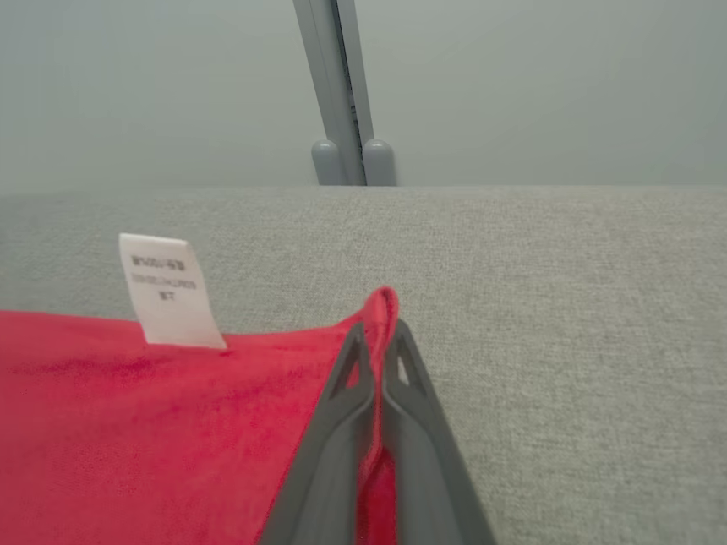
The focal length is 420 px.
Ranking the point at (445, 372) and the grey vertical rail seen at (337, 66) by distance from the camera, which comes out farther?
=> The farther one is the grey vertical rail seen at (337, 66).
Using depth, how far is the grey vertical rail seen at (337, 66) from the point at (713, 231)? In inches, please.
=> I get 16.9 in.
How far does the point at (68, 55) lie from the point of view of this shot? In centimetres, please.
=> It's 55.6 cm away.
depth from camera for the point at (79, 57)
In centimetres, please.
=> Looks like 55.4 cm.
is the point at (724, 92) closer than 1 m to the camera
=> yep
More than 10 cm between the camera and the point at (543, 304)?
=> yep
